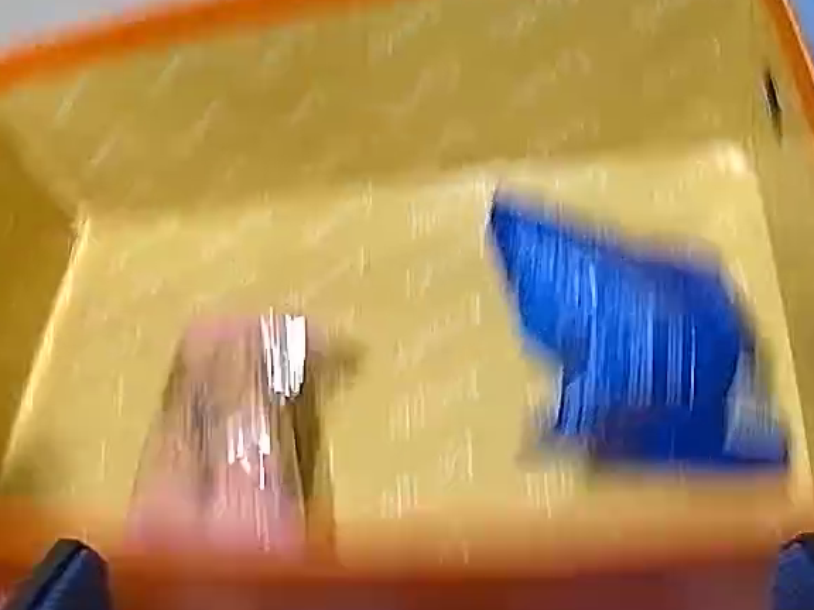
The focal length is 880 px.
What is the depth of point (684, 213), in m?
0.342
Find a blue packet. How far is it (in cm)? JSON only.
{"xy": [633, 353], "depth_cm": 24.7}
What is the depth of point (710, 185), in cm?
34.5
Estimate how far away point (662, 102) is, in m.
0.331
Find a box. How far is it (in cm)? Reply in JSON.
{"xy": [355, 0], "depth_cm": 30.9}
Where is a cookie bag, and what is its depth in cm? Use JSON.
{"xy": [233, 422], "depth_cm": 31.7}
